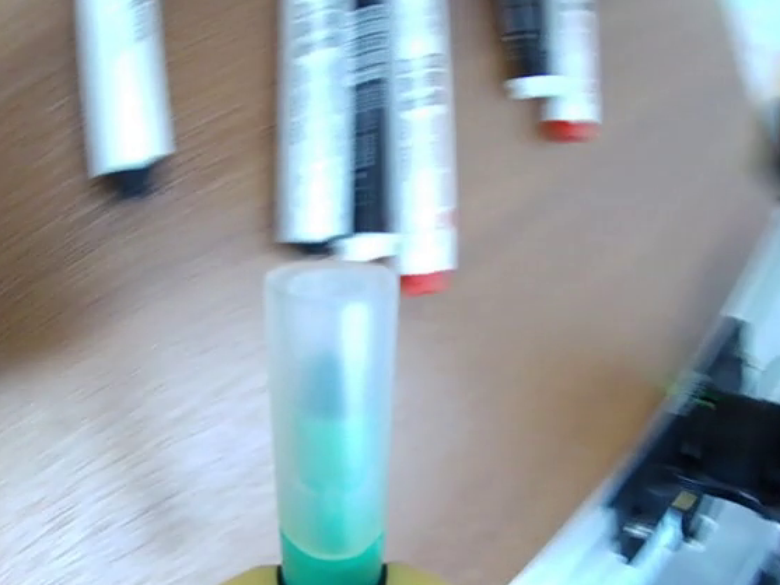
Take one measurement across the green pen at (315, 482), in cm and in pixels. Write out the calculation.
Physical size ≈ 1.4 cm
Opposite edges: (276, 482), (385, 482)
Apparent size = 385 - 276 = 109 px
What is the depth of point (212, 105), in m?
0.17
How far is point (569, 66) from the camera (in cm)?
22.7
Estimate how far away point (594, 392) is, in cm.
27.0
